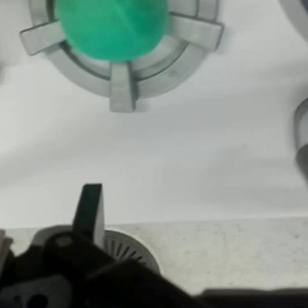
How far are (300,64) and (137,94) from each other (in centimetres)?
11.6

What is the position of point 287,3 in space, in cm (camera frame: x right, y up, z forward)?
(8.5, 9.7, 27.1)

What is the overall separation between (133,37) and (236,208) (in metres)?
0.169

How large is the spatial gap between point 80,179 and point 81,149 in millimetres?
28

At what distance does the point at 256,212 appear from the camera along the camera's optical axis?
13.24 inches

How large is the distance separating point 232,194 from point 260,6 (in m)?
0.141

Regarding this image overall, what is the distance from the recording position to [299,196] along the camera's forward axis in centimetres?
32.5

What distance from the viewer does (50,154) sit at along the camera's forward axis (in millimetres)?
351

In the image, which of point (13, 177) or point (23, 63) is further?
point (13, 177)

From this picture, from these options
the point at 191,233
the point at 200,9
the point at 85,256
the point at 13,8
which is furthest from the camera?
the point at 191,233

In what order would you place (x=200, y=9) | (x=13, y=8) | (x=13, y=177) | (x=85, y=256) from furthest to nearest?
(x=13, y=177) → (x=13, y=8) → (x=200, y=9) → (x=85, y=256)

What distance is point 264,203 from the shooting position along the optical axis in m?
0.333

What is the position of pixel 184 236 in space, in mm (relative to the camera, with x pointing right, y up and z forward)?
(67, -183, 933)

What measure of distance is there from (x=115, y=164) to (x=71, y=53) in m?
0.094

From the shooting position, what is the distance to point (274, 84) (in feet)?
0.974

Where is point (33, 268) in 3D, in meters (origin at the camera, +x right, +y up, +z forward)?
(-0.032, -0.030, 0.111)

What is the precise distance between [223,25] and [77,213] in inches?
7.23

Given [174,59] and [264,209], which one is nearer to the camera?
[174,59]

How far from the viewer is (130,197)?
35.3cm

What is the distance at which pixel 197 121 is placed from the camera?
31.7 cm

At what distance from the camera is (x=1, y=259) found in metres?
0.104

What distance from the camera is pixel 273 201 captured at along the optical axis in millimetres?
330
